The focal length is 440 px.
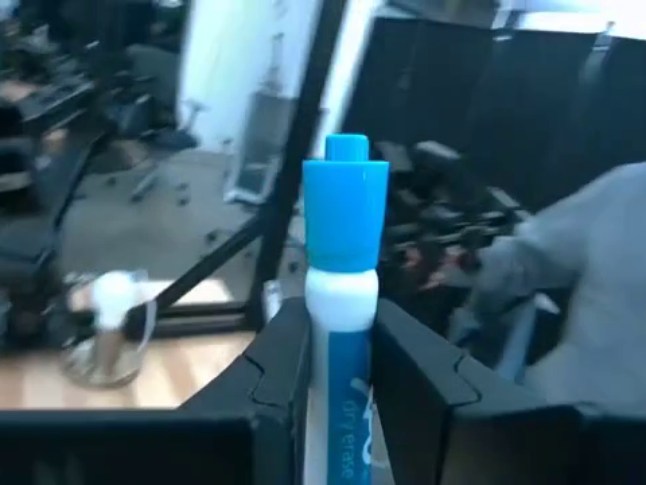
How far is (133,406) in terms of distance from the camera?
0.56 meters

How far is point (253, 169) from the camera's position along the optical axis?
266.7 cm

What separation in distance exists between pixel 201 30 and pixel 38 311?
396.1 cm

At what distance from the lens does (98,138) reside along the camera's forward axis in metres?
0.77

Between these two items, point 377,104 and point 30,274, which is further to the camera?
point 377,104

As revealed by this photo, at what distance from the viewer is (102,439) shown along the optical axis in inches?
1.36

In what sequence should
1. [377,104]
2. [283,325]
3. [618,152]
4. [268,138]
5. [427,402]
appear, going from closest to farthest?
[427,402] < [283,325] < [618,152] < [268,138] < [377,104]

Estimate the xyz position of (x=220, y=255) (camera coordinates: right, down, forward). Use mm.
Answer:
(-165, 20, 691)

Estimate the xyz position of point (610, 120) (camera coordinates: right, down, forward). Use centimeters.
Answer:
(106.9, -45.4, 166.7)

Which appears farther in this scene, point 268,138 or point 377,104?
point 377,104

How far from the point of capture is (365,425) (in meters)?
0.10

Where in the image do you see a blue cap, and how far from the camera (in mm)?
[342, 231], 89 mm

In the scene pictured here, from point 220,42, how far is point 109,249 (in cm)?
240.9

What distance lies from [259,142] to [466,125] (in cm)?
117.0

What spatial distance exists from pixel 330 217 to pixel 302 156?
592mm

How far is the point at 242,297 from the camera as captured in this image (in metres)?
0.85

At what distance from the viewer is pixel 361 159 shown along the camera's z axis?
0.09 meters

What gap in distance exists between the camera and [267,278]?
0.76 meters
